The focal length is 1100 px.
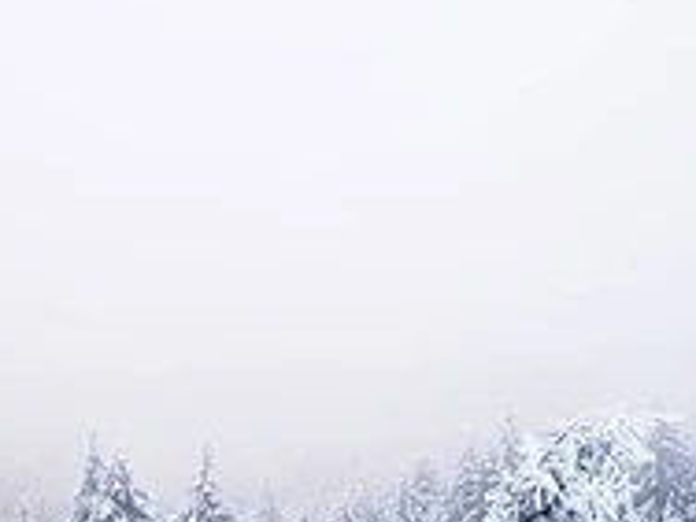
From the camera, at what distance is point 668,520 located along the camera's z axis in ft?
156

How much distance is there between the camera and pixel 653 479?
2110 inches

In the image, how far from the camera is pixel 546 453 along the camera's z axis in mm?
9254

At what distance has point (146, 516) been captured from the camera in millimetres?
45119

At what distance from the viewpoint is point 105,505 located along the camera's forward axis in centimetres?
4420

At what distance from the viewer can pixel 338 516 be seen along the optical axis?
2301 inches

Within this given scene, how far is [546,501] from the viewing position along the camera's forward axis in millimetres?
9032

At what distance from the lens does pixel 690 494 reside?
56.3 m

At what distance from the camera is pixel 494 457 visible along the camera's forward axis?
5133 cm
